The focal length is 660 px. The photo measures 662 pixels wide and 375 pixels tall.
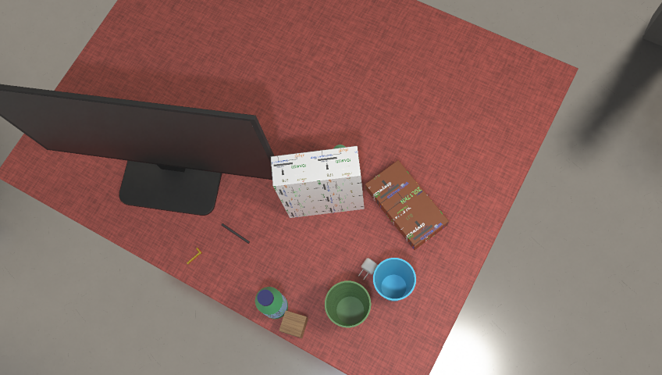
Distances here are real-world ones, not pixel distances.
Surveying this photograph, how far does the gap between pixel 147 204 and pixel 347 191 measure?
47.0 cm

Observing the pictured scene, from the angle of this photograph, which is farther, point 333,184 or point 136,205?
point 136,205

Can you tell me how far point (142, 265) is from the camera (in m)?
2.107

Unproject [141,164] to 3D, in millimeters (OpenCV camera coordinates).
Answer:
(-425, -52, 1490)

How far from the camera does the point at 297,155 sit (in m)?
1.231

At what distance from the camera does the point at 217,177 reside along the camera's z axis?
1.467 meters

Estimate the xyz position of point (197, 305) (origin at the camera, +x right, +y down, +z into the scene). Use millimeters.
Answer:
(-412, 364, 2056)

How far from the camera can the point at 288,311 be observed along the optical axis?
1.343 m

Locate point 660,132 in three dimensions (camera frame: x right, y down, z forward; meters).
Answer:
(1.048, -0.175, 2.107)

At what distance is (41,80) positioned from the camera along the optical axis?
233.5 cm

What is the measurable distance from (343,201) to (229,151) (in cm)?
26.4

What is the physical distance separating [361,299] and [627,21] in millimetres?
1506

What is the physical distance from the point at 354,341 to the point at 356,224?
0.799 feet

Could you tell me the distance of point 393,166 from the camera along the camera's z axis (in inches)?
55.69

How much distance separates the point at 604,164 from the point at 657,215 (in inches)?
8.56

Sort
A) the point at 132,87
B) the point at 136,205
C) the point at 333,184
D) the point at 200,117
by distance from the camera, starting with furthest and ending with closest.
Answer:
the point at 132,87 > the point at 136,205 > the point at 333,184 > the point at 200,117

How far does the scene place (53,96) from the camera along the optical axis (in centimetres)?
112.2

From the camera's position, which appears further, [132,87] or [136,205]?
[132,87]

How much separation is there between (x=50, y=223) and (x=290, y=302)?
1155mm

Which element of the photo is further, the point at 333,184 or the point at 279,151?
the point at 279,151

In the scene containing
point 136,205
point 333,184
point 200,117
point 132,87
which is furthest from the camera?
point 132,87

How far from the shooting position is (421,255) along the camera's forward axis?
1391 mm

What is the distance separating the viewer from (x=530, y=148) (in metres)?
1.443
